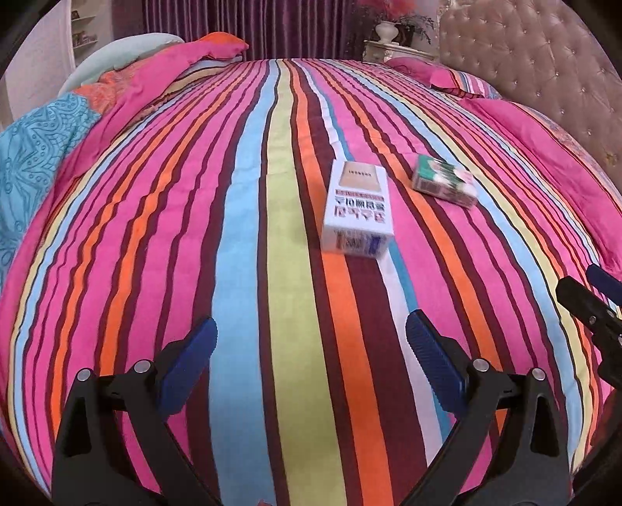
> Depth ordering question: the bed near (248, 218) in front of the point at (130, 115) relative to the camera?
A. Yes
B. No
A.
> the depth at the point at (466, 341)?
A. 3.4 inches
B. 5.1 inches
B.
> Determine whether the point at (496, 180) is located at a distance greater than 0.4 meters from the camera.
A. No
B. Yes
A.
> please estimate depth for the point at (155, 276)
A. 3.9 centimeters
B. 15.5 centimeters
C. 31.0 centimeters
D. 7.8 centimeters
B.
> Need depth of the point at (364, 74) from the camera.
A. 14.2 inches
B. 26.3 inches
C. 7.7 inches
B.
